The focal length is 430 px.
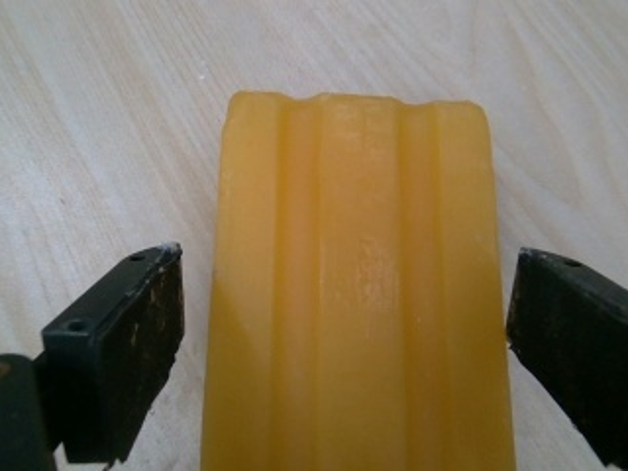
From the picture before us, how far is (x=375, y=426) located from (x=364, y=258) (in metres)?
0.039

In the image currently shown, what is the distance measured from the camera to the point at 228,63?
14.6 cm

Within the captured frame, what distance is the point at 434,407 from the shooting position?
10.1 cm

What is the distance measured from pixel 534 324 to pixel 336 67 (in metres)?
0.104

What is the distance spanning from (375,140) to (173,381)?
9.0 centimetres

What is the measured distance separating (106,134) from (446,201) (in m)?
0.108

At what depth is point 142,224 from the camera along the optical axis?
13.2 cm

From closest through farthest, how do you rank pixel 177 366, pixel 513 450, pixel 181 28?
pixel 513 450 → pixel 177 366 → pixel 181 28

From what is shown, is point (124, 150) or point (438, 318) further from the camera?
point (124, 150)

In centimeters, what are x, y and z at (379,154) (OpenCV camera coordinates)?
(1.7, -2.1, 11.0)

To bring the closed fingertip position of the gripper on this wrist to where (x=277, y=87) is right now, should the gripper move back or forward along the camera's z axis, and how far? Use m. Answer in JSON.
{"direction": "forward", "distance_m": 0.032}

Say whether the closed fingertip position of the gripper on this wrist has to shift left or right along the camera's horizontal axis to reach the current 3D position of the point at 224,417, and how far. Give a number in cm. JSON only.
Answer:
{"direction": "left", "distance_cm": 2.6}

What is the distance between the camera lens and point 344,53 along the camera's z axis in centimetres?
14.9

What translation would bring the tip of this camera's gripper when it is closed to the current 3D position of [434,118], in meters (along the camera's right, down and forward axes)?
(0.026, -0.037, 0.000)

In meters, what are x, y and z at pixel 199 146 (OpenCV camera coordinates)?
(-0.038, -0.029, 0.139)

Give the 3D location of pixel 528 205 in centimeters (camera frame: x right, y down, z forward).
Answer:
(7.1, -1.0, 14.2)

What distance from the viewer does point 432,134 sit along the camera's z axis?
112mm

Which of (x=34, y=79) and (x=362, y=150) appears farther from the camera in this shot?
(x=34, y=79)

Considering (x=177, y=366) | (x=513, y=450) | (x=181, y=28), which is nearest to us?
(x=513, y=450)

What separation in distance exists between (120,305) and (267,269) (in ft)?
0.136

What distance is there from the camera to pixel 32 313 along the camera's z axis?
4.90 inches

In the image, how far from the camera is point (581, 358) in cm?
7.3

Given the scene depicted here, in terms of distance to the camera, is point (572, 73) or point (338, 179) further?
point (572, 73)

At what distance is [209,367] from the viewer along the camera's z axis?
100 mm

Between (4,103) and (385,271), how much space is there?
134mm

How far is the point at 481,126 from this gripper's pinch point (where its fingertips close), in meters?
0.052

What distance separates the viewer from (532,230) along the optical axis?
14.1 centimetres
